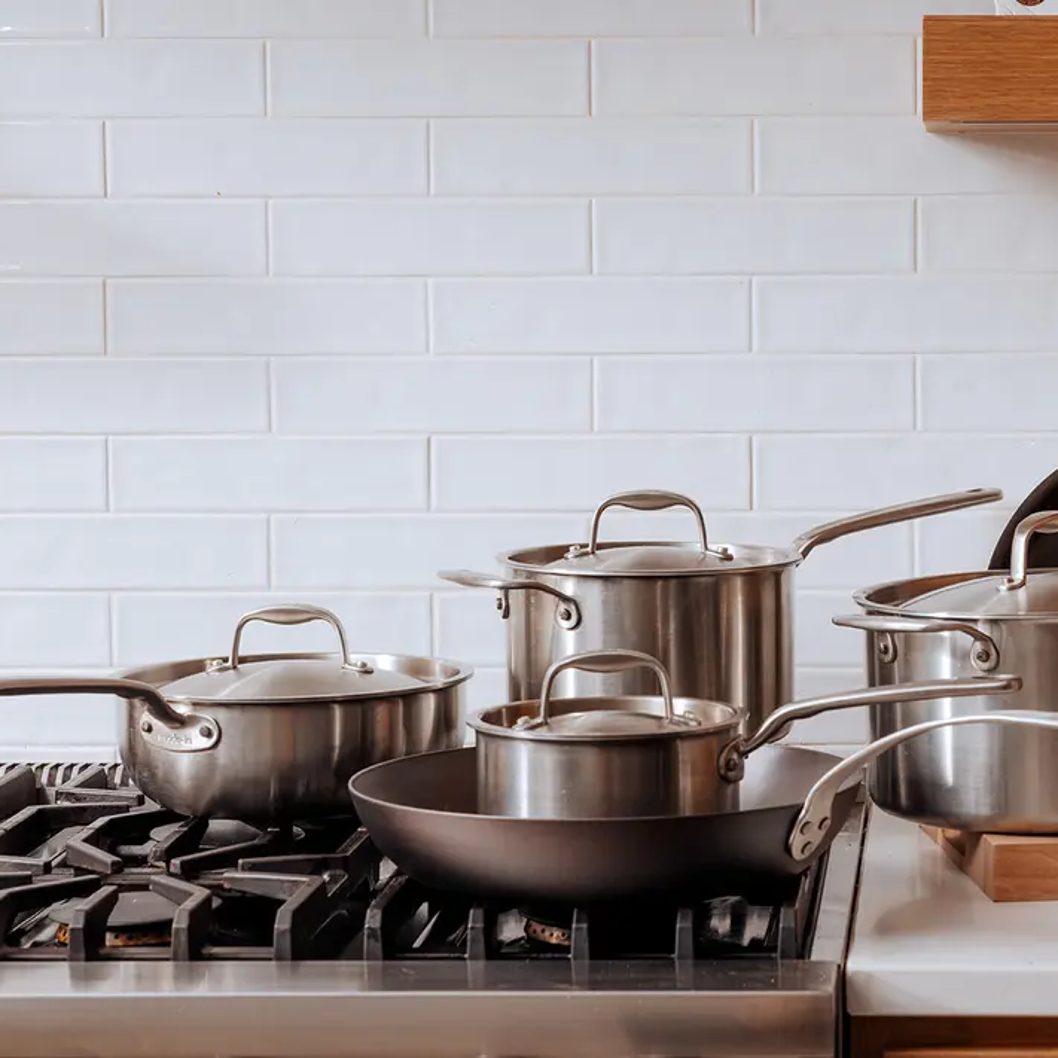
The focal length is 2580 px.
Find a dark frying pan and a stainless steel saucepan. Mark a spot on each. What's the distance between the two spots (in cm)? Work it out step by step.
Dark frying pan: at (631, 847), depth ≈ 155.6 cm
Stainless steel saucepan: at (670, 603), depth ≈ 184.2 cm
Difference across the image ≈ 13.9 cm
Depth difference = 184.2 − 155.6 = 28.6 cm
Total distance = √(difference across the image² + depth difference²) = √(13.9² + 28.6²) = 31.8 cm
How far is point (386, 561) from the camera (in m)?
2.142
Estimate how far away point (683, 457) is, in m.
2.125
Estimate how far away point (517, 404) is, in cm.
212.8
